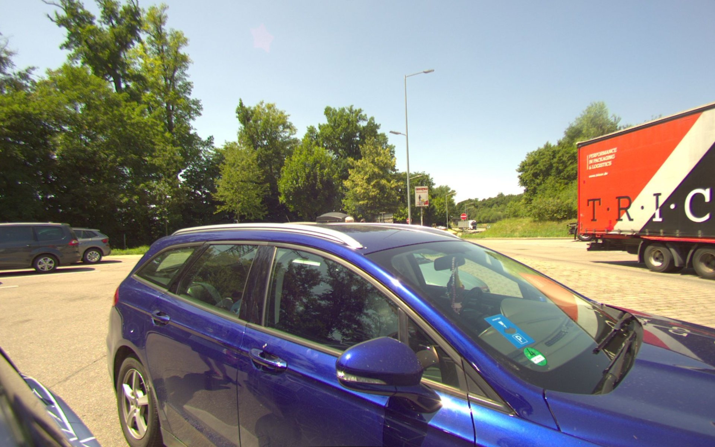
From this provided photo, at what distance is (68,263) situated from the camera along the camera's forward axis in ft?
43.2

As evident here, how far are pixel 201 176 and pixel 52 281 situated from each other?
30.5 metres

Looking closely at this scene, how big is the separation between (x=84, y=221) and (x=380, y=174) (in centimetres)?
2142

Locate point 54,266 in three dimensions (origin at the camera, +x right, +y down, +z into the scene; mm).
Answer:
(-10191, 1492, 12739)

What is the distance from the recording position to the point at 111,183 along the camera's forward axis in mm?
27542

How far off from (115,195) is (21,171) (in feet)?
16.0

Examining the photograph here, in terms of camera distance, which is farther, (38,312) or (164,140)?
(164,140)

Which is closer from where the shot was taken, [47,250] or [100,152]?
[47,250]

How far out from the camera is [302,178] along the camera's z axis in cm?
3459

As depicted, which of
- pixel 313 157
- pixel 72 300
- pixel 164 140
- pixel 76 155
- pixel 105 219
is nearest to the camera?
pixel 72 300

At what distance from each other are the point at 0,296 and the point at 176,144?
2905cm

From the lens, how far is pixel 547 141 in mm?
48014

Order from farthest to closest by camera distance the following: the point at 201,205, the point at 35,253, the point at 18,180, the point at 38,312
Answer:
1. the point at 201,205
2. the point at 18,180
3. the point at 35,253
4. the point at 38,312

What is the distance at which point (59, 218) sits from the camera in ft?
81.1

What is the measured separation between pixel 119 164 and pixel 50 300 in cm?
1980

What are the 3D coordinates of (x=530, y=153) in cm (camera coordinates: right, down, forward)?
(2424, -910, 5041)

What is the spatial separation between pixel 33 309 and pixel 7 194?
19.8 m

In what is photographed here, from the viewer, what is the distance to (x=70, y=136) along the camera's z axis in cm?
2393

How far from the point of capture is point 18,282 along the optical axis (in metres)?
10.7

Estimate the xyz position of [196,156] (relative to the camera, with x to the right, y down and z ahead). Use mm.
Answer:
(-16925, -6994, 40420)

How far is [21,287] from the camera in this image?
32.2 ft

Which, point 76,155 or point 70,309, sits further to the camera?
point 76,155

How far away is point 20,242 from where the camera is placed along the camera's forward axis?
12.3 meters
